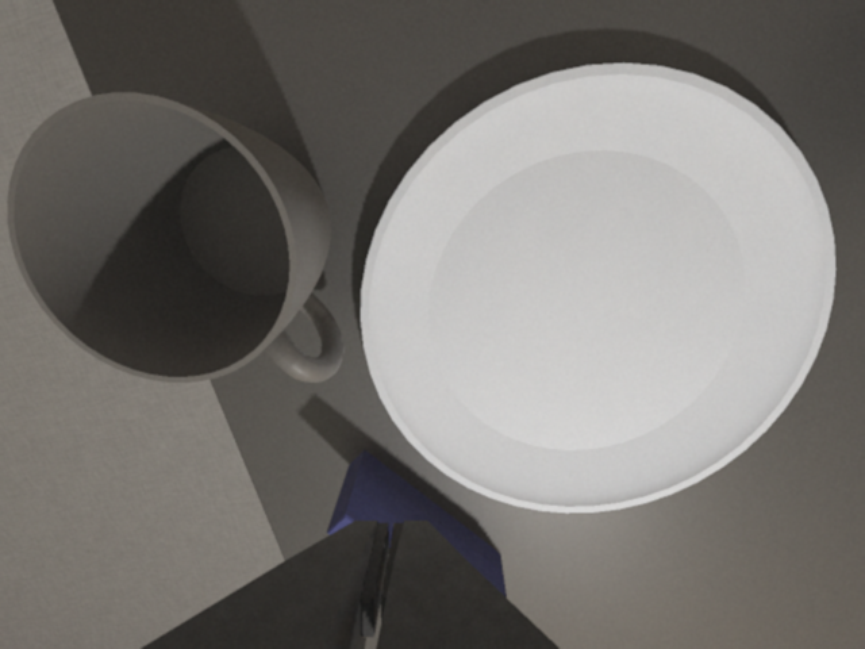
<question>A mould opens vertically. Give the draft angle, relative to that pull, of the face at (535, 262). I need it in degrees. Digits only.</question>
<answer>90</answer>
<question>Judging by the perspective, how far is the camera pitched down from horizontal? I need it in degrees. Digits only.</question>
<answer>72</answer>
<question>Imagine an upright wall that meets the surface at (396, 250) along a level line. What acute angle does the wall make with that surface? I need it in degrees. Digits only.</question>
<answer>66</answer>
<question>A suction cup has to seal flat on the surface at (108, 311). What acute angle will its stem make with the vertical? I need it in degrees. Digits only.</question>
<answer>88</answer>
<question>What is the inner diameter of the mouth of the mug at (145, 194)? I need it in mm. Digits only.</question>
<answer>89</answer>
